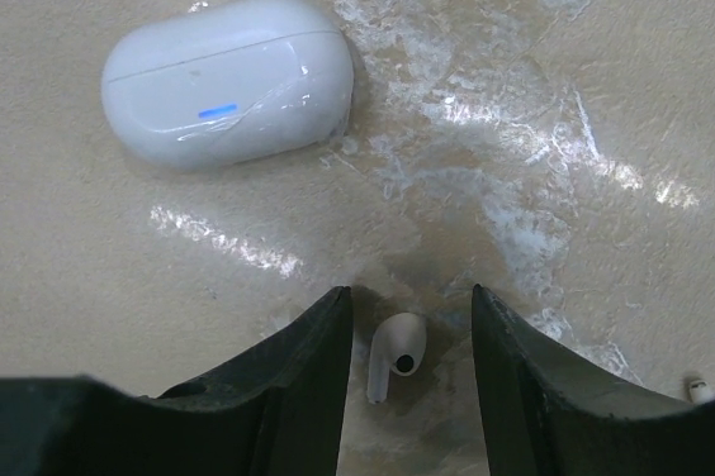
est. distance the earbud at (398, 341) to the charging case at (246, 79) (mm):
82
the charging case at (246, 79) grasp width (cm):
4
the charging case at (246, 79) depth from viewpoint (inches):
5
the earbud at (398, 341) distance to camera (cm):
15
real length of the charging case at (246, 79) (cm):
6
